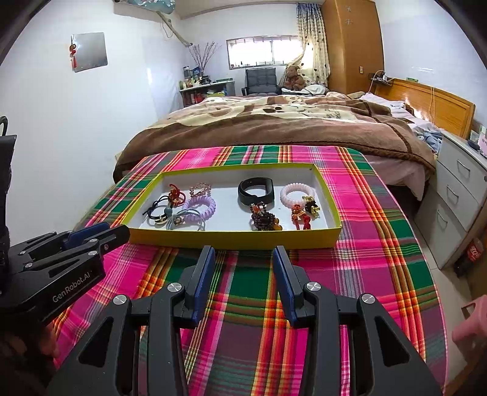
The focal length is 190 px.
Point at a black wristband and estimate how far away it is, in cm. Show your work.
Pixel: (268, 186)
Endpoints: (238, 194), (273, 189)
Apparent span = sqrt((273 - 238)^2 + (194 - 189)^2) = 35 px
Real span: about 5.1 cm
Distance from the camera = focal length * real span / apparent span = 190 * 5.1 / 35 = 27.7 cm
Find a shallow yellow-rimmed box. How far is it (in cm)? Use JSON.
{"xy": [237, 240], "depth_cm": 19.9}
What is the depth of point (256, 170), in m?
0.310
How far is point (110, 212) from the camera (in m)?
0.305
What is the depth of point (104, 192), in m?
1.320
